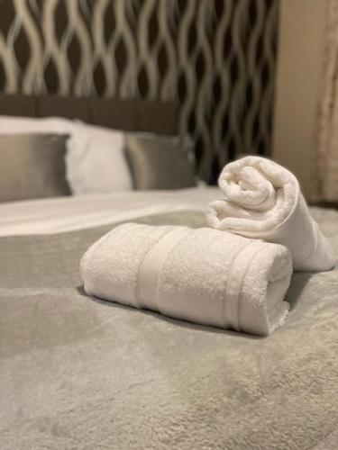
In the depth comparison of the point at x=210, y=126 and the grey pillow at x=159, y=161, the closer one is the grey pillow at x=159, y=161.
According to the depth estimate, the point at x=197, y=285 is 7.9 feet from the camera.
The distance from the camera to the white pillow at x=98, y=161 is 13.6 feet.
